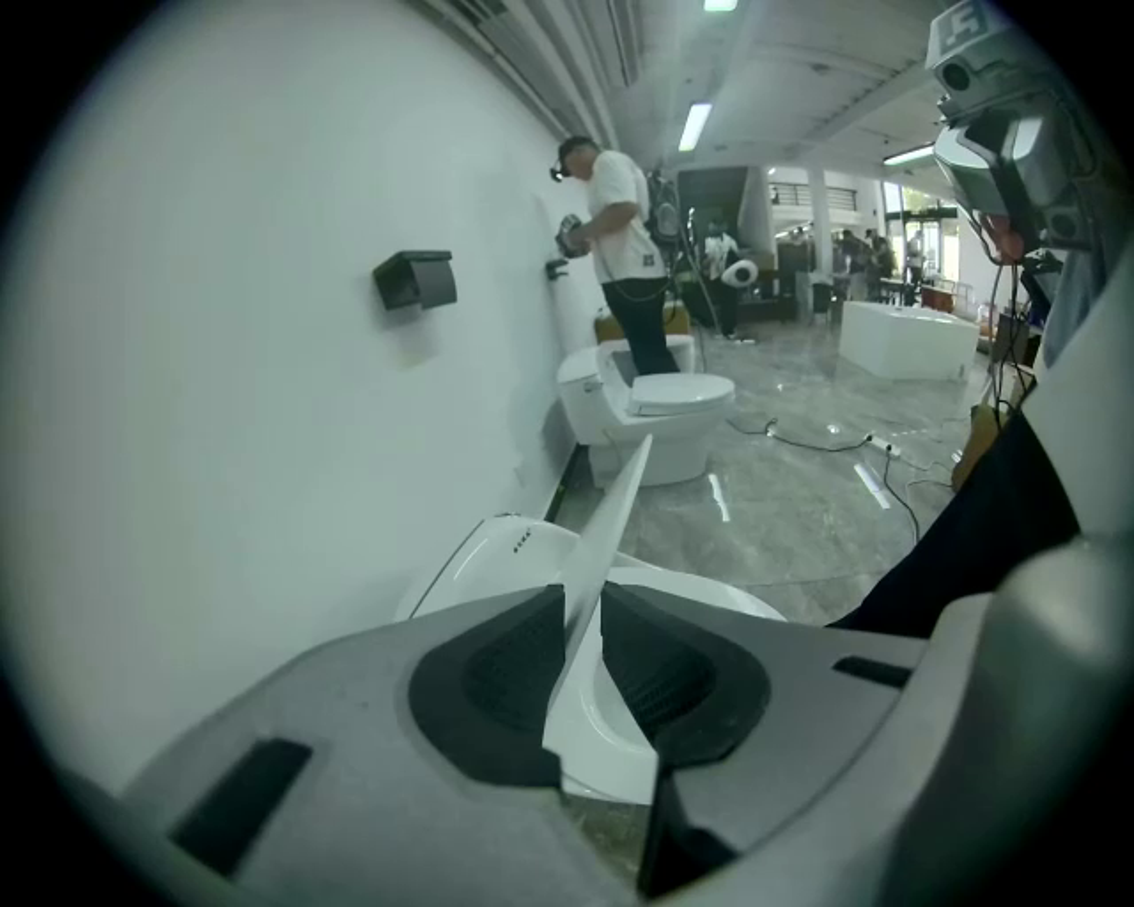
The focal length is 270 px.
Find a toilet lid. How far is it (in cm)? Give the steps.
Position in the image: (660, 395)
Edges: (631, 395), (732, 395)
Span in the image = 732 − 631 = 101 px
Actual span ≈ 40.9 cm
Depth = focal length × actual span ÷ span in the image = 270 × 40.9 ÷ 101 = 109.3 cm
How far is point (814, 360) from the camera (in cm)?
211.1
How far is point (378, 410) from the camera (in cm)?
48.3
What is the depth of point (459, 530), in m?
0.684
